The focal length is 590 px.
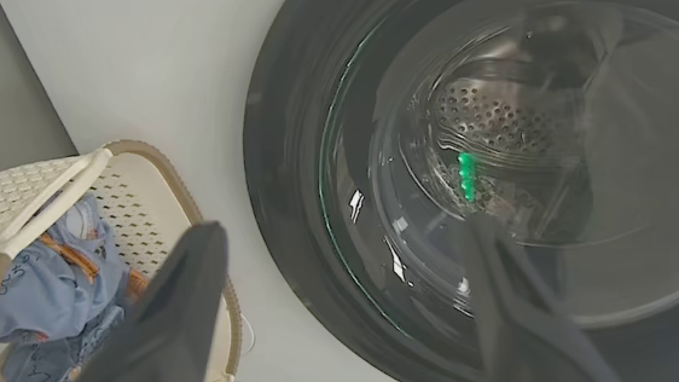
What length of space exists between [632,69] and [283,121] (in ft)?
0.856

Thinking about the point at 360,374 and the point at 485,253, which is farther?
the point at 360,374

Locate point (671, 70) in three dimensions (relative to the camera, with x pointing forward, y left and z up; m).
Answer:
(0.415, -0.239, 0.086)

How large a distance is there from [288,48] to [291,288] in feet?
0.765

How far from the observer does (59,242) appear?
47.9 centimetres

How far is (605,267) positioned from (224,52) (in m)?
0.371

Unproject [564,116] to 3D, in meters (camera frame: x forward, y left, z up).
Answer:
(0.475, -0.183, 0.060)

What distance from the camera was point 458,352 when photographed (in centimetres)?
54.3

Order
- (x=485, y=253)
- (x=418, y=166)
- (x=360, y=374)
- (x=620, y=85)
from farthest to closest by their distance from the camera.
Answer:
(x=360, y=374) → (x=418, y=166) → (x=620, y=85) → (x=485, y=253)

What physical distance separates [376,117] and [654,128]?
0.709ft

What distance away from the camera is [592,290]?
1.736 ft

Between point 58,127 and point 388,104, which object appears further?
point 58,127

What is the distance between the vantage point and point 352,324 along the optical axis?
54.7cm

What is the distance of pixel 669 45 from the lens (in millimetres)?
398

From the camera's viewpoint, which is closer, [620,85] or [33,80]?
[620,85]

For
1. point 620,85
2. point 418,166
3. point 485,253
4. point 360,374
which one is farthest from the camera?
point 360,374

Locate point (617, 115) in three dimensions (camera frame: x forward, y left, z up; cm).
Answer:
(45.7, -21.8, 5.8)

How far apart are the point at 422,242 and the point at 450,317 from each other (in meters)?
0.069

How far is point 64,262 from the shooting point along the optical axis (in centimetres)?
47.6

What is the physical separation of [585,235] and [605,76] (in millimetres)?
151

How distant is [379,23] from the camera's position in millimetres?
384

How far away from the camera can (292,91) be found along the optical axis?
42.5 centimetres

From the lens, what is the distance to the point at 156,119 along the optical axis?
514mm
